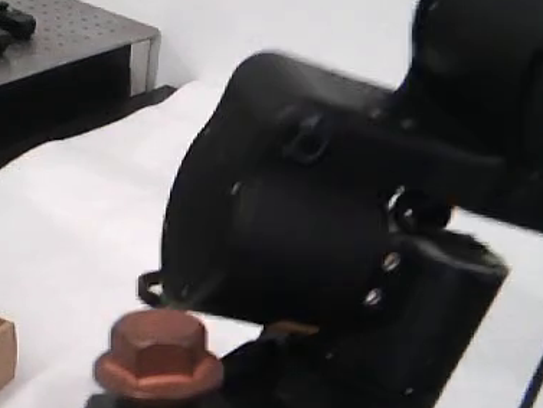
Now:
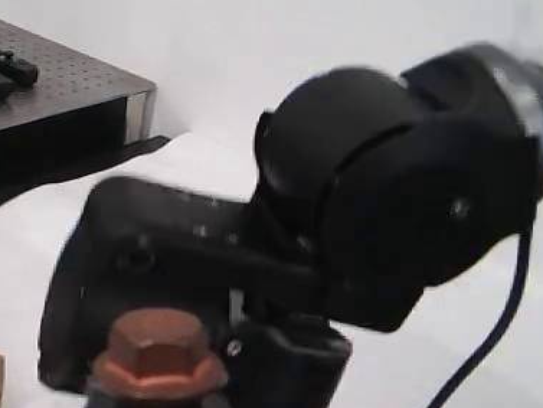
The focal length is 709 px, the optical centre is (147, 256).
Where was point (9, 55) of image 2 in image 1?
[4, 6]
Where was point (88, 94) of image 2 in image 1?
[89, 44]
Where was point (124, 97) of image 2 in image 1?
[127, 45]
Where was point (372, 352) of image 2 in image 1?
hidden
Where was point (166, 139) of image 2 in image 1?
[172, 88]
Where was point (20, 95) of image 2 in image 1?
[18, 48]
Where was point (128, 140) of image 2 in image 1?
[133, 92]
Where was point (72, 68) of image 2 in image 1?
[70, 17]
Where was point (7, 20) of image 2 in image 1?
out of view
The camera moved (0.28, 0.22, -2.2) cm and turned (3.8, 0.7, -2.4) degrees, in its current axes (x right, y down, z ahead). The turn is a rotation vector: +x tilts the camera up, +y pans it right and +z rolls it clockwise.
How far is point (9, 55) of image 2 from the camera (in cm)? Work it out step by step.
In image 1: (4, 6)
Lens distortion: small
With the camera's turn undone = (4, 6) rotated by (-3.8, -0.7, 2.4) degrees = (8, 51)
Parallax in y = 51 - 55 = -4 px, too small to triangulate
Depth ≈ 92.5 cm
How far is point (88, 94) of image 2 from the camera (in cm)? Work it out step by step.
In image 1: (89, 44)
Lens distortion: small
With the camera's turn undone = (89, 44) rotated by (-3.8, -0.7, 2.4) degrees = (89, 92)
Parallax in y = 92 - 94 = -2 px, too small to triangulate
Depth ≈ 93.8 cm
